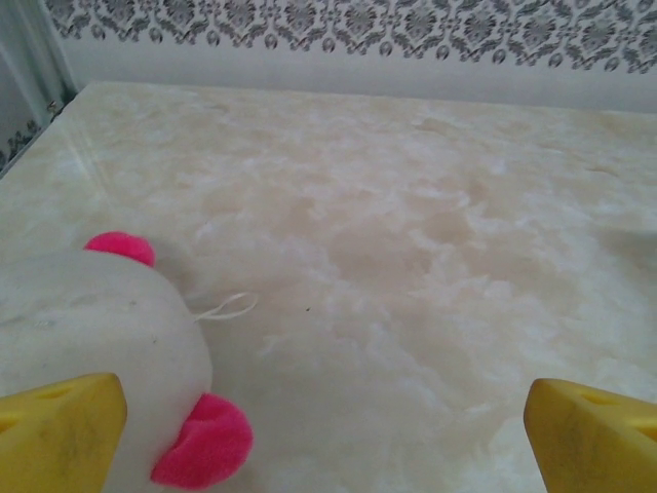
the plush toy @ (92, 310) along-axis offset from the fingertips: 5.4 centimetres
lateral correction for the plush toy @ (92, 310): left: 8.6 centimetres
